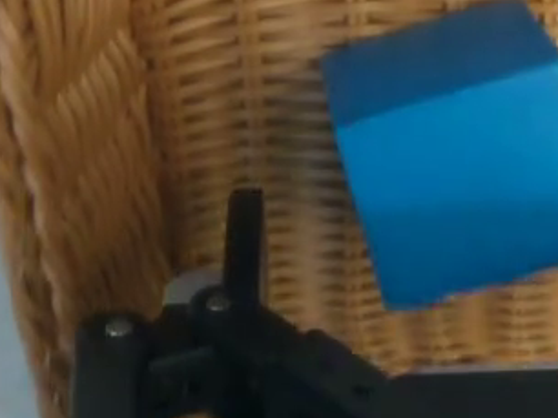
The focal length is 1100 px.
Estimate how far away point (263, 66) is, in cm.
27.7
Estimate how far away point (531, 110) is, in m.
0.231
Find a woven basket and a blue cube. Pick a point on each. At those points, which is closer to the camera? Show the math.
Woven basket: pixel (143, 42), depth ≈ 27.3 cm
Blue cube: pixel (454, 121), depth ≈ 23.1 cm
Depths: 23.1 < 27.3
Closer to the camera: blue cube
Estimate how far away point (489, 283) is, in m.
0.256
